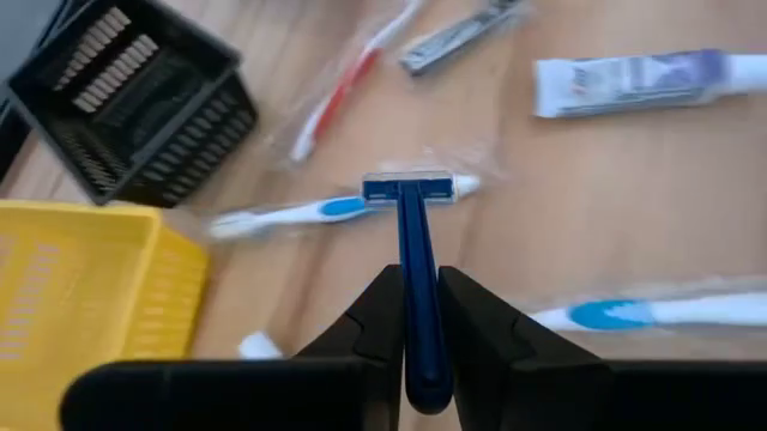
If this were one lens of a stereo pair, which would show the larger disparity between left and right images: the wrapped toothbrush at (300,216) or the blue razor at (409,189)?
1. the blue razor
2. the wrapped toothbrush
Answer: 1
For a time-of-flight sensor at the lens, would the blue razor at (409,189) or the wrapped toothbrush at (300,216) return its echo later? Pick the wrapped toothbrush at (300,216) or the blue razor at (409,189).
1. the wrapped toothbrush
2. the blue razor
Answer: 1
